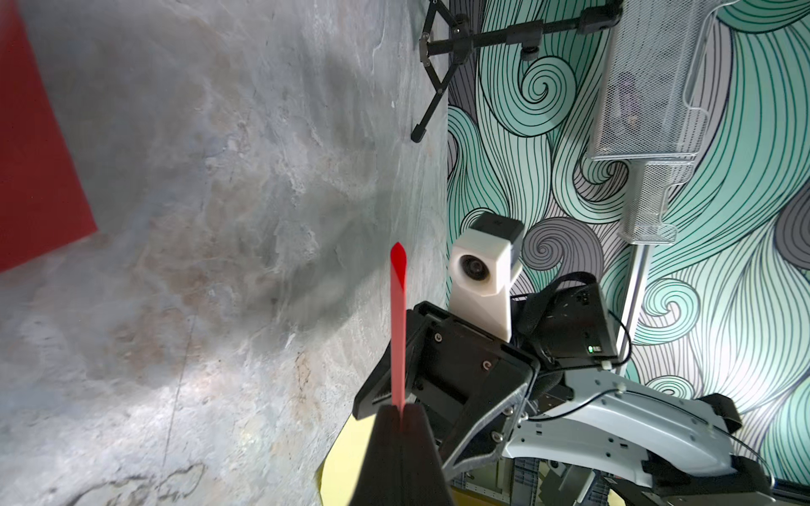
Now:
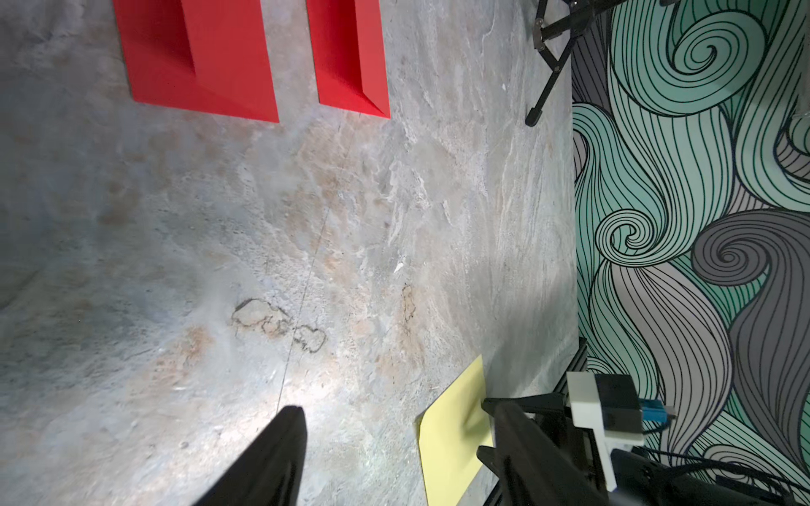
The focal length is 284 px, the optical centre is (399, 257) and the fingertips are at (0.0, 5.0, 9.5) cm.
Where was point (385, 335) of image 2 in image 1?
[278, 418]
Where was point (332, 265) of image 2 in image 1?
[206, 382]
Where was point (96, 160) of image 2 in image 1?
out of view
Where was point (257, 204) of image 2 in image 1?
[73, 365]
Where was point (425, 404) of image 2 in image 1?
[322, 455]
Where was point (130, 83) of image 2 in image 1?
out of view
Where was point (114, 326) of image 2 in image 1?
out of view
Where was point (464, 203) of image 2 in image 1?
[357, 240]
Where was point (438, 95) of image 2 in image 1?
[328, 130]
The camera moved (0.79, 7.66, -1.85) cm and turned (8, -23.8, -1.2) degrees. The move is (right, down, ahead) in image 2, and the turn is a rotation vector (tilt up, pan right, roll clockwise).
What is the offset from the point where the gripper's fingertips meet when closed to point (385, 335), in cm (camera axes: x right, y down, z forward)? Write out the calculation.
Same point in image 1: (278, 418)
Lens distortion: small
Corrected for the turn = (278, 418) rotated by (-8, 23.8, 1.2) degrees = (394, 456)
Parallax in y = 456 - 335 = 121 px
Pixels from centre = 456 - 257 = 199 px
Depth = (focal length * move down - pixels from centre * move ahead) / parallax = (284 * 7.66 - 199 * (-1.85)) / 121 = (2175.44 - (-368.15)) / 121 = 2543.59 / 121 = 21.0 cm
Right of the camera ≈ -1.1 cm
Down from the camera ≈ 5.4 cm
Offset = (right, down, depth) - fingertips = (-1.1, 5.4, 21.0) - (0.0, 5.0, 9.5) = (-1.1, 0.4, 11.5) cm
Between the fingers? no
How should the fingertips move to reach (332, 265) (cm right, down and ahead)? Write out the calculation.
Same point in image 1: (206, 382)
Lens distortion: small
Corrected for the turn = (206, 382) rotated by (-8, 23.8, 1.2) degrees = (338, 404)
Parallax in y = 404 - 265 = 139 px
Pixels from centre = 404 - 257 = 147 px
Depth = (focal length * move down - pixels from centre * move ahead) / parallax = (284 * 7.66 - 147 * (-1.85)) / 139 = (2175.44 - (-271.95)) / 139 = 2447.39 / 139 = 17.6 cm
Right of the camera = (x - centre x) * depth / focal length = (332 - 399) * 17.6 / 284 = -4.2 cm
Down from the camera = (y - centre y) * depth / focal length = (265 - 257) * 17.6 / 284 = 0.5 cm
Offset = (right, down, depth) - fingertips = (-4.2, 0.5, 17.6) - (0.0, 5.0, 9.5) = (-4.2, -4.5, 8.1) cm
Between the fingers? no
